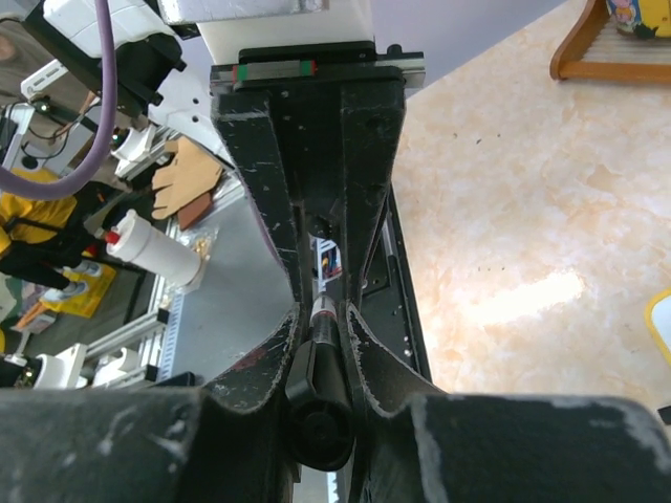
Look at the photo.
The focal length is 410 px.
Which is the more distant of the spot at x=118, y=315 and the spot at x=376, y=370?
the spot at x=118, y=315
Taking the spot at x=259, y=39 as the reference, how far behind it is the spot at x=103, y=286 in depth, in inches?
~123.2 inches
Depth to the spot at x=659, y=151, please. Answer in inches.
~16.9 inches
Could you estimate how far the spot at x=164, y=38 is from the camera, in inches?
~16.5 inches
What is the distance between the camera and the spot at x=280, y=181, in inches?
~6.5 inches
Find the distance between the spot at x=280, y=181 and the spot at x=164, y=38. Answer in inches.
~13.9 inches
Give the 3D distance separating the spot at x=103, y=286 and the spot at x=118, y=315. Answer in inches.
~19.2 inches
